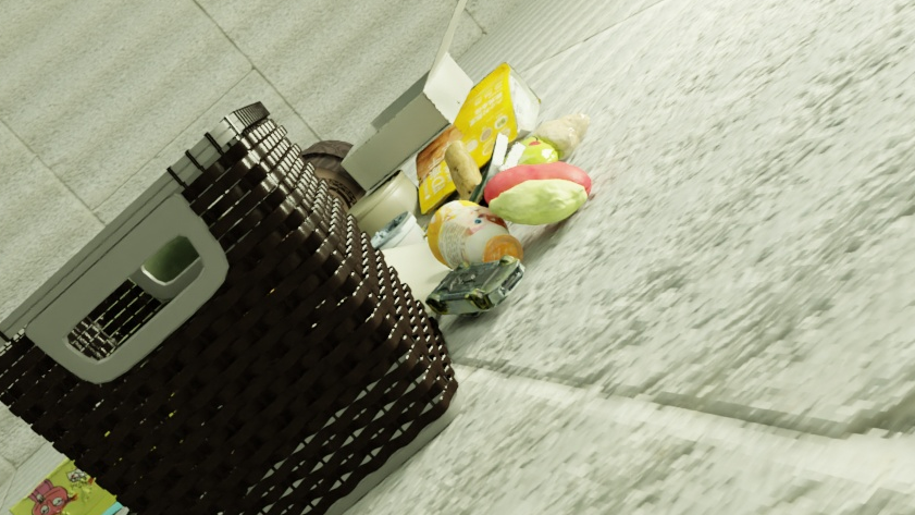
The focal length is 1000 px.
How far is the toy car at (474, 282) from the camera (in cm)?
80.6
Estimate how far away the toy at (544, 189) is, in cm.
86.2
